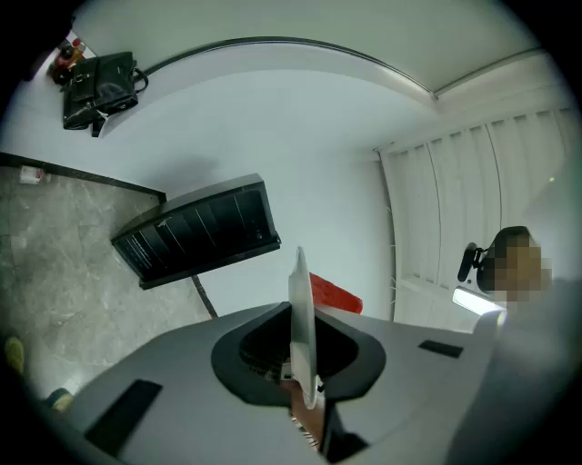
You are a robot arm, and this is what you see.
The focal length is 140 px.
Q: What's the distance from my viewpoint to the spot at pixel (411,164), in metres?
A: 1.388 metres
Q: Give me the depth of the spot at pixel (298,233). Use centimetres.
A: 155.4 centimetres
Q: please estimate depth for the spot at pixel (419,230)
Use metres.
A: 1.543 metres
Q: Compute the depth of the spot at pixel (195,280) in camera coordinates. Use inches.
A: 51.8 inches
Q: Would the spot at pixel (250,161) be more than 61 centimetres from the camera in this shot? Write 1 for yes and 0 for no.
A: 1
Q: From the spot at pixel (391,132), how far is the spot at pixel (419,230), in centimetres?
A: 135.8 centimetres
